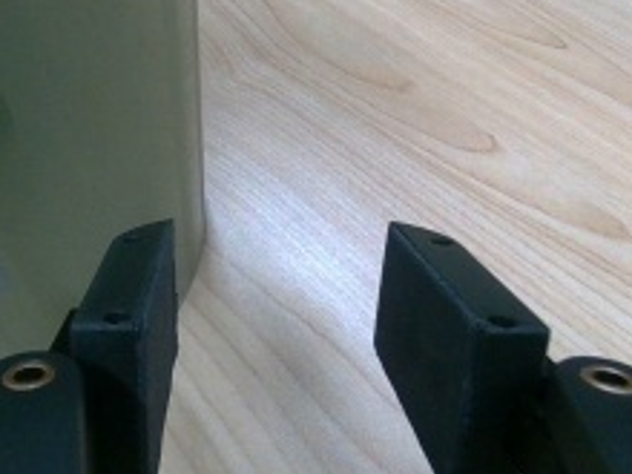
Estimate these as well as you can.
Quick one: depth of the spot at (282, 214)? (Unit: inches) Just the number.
8.5
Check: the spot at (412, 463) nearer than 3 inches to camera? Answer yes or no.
no
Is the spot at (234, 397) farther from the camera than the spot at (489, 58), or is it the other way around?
spot at (489, 58)
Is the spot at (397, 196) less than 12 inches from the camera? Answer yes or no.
yes
